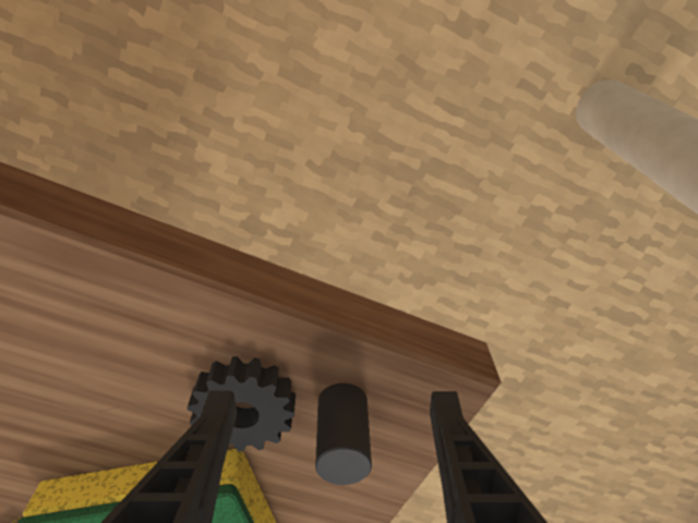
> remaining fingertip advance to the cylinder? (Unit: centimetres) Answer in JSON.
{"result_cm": 3.8}
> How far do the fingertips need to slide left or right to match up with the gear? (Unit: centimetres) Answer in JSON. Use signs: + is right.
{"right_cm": -3.2}
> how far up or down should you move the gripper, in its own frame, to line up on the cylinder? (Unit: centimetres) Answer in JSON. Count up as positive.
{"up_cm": -5.3}
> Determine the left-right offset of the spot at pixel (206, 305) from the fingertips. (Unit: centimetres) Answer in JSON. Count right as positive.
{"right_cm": -4.8}
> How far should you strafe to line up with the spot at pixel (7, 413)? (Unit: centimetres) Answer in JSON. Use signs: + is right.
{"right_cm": -13.7}
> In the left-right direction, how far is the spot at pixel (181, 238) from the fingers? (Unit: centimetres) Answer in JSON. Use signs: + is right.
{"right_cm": -6.1}
